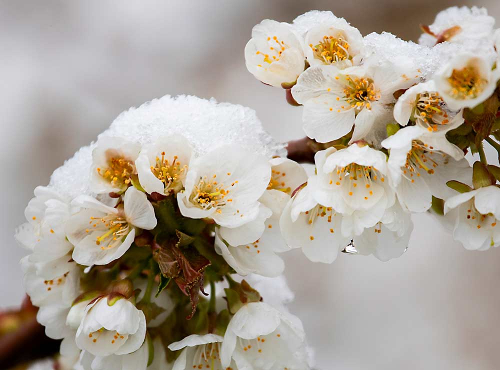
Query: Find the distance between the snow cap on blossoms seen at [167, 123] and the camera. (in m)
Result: approximately 0.210 metres
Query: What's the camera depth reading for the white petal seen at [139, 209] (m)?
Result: approximately 0.198 metres
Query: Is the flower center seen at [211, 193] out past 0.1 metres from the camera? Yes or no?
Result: yes
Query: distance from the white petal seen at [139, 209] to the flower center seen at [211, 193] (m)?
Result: approximately 0.018 metres
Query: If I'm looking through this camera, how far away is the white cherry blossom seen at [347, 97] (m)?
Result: approximately 0.198 metres
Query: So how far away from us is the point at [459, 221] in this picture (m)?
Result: approximately 0.201 metres
